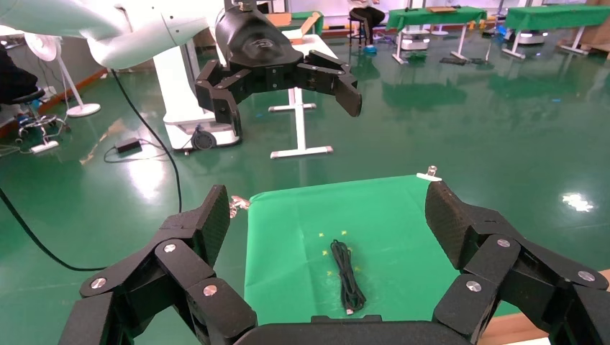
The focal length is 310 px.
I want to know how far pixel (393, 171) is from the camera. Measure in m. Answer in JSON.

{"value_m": 2.1}

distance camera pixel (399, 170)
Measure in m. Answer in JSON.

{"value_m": 2.1}

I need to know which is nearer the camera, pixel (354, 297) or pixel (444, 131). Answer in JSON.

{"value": "pixel (354, 297)"}

